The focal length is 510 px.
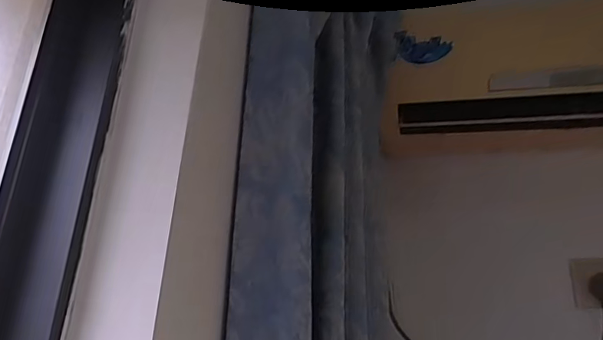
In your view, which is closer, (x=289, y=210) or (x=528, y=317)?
(x=289, y=210)

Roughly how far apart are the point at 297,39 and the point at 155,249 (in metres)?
0.287

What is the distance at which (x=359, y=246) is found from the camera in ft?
2.036

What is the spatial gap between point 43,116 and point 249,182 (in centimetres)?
20.0

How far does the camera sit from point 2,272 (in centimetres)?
39.9

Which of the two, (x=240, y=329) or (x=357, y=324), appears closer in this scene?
(x=240, y=329)

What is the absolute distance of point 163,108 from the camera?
1.500 ft

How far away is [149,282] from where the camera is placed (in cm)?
39.5

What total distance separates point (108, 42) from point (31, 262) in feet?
0.681

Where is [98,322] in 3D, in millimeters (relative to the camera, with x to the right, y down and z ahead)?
(-157, 118, 396)

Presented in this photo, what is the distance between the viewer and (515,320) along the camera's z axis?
101.1 cm

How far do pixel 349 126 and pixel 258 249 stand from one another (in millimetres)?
214

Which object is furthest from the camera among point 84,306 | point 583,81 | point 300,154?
point 583,81

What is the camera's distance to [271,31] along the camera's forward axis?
0.578 meters

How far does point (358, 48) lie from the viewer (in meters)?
0.716

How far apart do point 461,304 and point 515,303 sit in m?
0.133

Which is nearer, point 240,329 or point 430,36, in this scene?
point 240,329

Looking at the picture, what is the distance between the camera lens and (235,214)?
52.0 cm

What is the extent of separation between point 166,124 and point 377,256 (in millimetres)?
347

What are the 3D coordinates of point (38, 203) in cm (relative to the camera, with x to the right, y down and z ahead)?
(-21.7, 2.8, 42.1)

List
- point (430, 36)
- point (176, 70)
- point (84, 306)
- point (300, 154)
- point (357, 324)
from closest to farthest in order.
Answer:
1. point (84, 306)
2. point (176, 70)
3. point (300, 154)
4. point (357, 324)
5. point (430, 36)

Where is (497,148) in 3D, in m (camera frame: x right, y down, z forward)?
(0.403, -0.044, 1.048)

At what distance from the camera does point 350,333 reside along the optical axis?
56.5cm
